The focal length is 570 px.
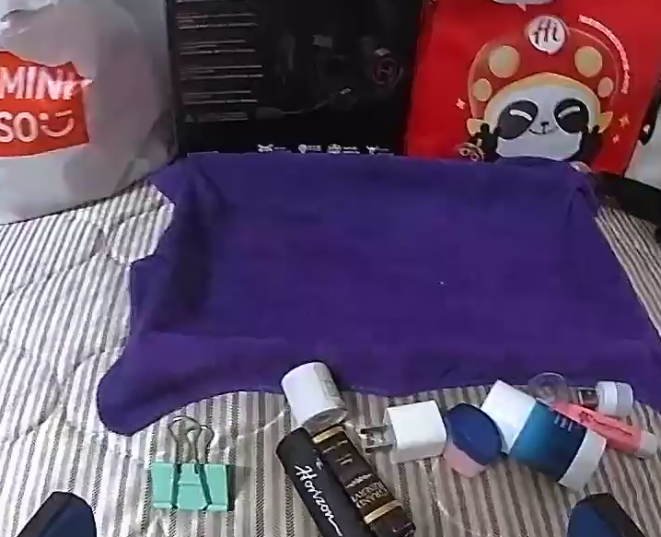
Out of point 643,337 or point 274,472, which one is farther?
point 643,337

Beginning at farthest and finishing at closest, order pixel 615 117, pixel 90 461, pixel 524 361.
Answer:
pixel 615 117, pixel 524 361, pixel 90 461

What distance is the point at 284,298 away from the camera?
387 millimetres

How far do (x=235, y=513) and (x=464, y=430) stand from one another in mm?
129

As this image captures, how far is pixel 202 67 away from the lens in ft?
1.473

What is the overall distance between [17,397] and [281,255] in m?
0.214

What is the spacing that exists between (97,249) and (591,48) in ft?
1.485

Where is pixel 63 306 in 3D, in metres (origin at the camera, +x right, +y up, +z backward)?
(-0.196, -0.024, -0.382)

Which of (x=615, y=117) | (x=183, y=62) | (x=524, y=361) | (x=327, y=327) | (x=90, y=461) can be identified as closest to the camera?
(x=90, y=461)

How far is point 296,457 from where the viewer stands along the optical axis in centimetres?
28.8

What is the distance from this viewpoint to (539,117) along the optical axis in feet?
1.554

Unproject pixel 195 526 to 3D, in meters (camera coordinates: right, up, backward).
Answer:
(-0.071, -0.133, -0.267)

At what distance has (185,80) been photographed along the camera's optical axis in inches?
17.87

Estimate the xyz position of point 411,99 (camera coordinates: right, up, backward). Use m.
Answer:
(0.071, 0.151, -0.483)

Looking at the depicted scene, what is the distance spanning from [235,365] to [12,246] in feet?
0.845

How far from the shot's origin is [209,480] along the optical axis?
282 mm

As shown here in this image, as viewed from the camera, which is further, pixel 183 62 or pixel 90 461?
pixel 183 62

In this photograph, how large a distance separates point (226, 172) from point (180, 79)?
9.3 centimetres

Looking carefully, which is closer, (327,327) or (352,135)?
(327,327)

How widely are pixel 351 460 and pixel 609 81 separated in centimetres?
40.2

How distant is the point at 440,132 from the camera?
487 millimetres

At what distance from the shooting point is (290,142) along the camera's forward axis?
50.4 cm

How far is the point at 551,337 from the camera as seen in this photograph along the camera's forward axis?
370 millimetres
